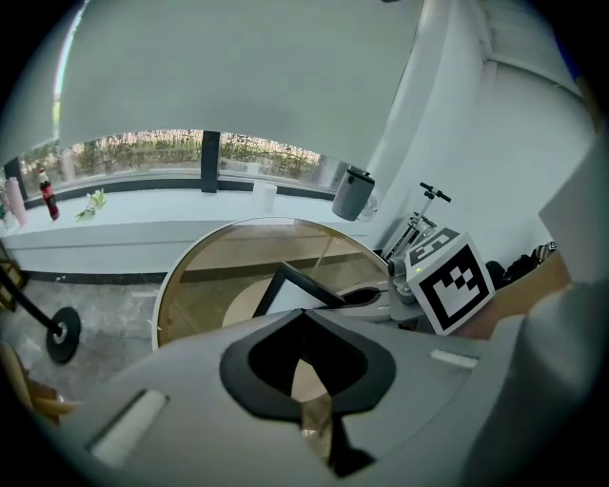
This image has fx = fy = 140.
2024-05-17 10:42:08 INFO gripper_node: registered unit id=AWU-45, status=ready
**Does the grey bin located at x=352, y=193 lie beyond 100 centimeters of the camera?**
nope

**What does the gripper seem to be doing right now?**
It looks like it's being held over or near a round glass-topped table, but the exact task isn't clear.

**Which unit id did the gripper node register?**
It registered unit id AWU-45.

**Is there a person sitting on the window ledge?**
No, nobody is sitting on the ledge.

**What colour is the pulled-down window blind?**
The blind is grey.

